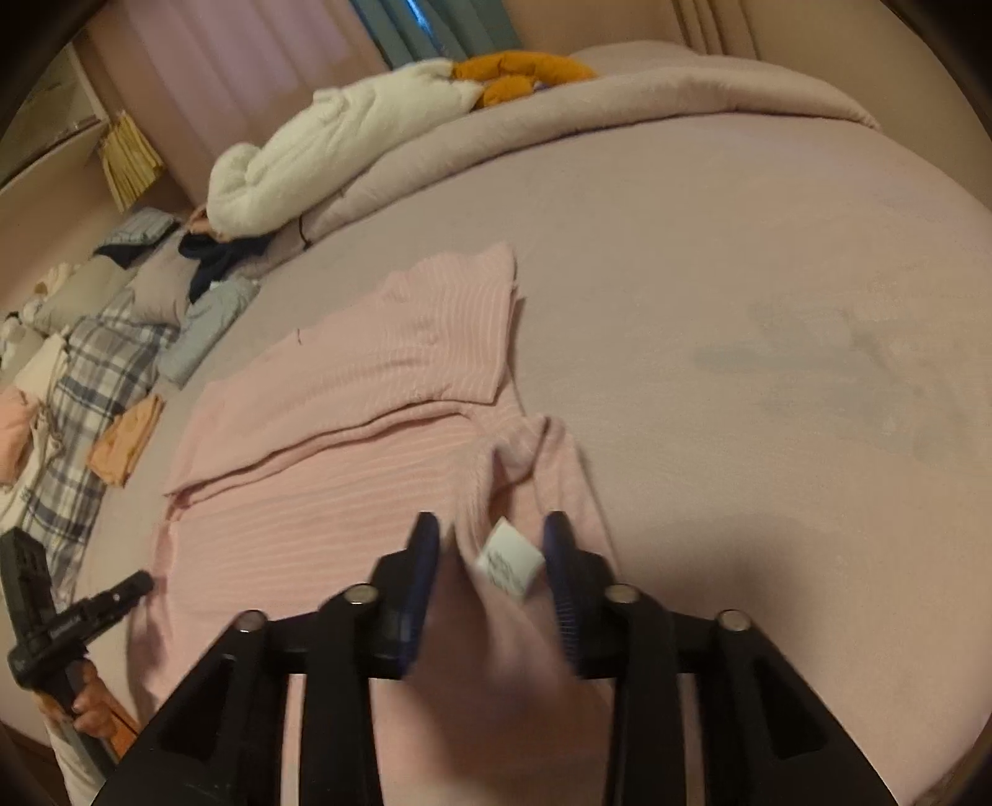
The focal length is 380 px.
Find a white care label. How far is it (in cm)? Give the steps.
Location: (508, 561)
Endpoints: (486, 543), (535, 574)
Size in pixels = sqrt((535 - 486)**2 + (574 - 543)**2) = 58 px
Actual size ~ 2.0 cm
Distance from the camera = focal length * actual size / size in pixels = 380 * 2.0 / 58 = 13.1 cm
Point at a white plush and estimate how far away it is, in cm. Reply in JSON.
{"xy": [260, 188], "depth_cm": 40.7}
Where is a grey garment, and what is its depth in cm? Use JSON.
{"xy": [215, 312], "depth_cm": 48.8}
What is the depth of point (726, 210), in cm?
19.8
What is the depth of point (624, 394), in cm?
15.4
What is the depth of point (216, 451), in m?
0.238
